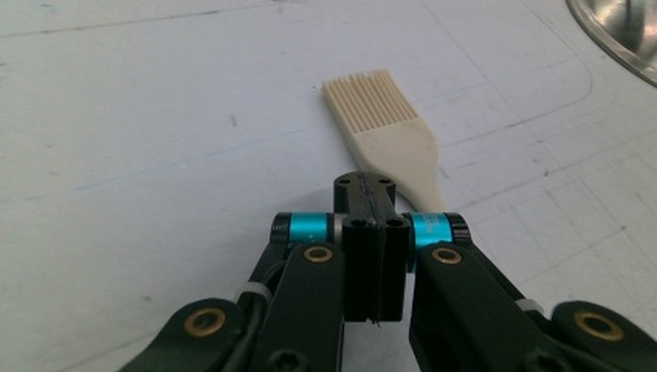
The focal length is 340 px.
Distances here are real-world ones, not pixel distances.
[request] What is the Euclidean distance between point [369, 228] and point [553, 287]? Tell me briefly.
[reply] ~3.5 in
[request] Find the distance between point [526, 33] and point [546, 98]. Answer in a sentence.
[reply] It comes to 2.0 in.
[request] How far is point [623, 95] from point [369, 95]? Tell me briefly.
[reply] Just about 5.5 in.
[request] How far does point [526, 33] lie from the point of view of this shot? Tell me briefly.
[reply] Maybe 7.4 in.
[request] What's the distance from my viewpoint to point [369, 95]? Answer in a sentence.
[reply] It's about 5.6 in away.
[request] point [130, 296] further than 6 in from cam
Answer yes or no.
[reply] No
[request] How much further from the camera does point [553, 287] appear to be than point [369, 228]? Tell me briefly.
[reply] Close to 1.9 in.
